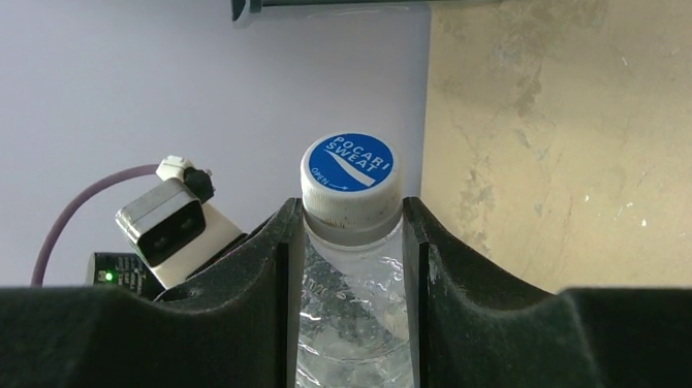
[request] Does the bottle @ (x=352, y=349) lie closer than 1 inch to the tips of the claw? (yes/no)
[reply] no
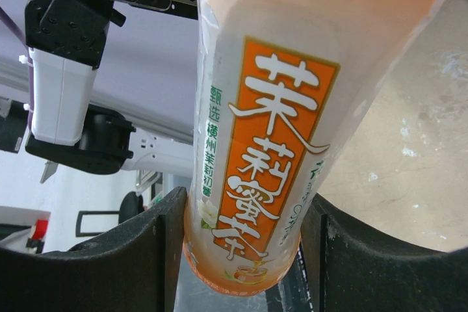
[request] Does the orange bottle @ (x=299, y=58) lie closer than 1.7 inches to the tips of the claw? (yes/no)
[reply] no
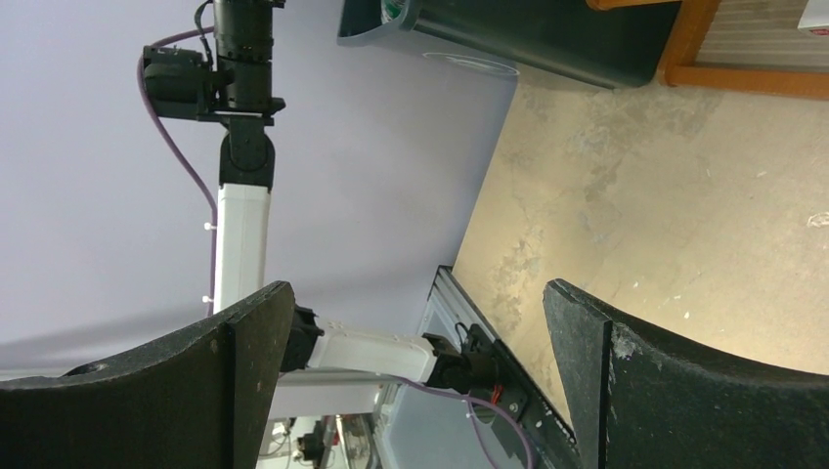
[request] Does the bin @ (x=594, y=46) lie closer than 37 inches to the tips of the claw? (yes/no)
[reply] yes
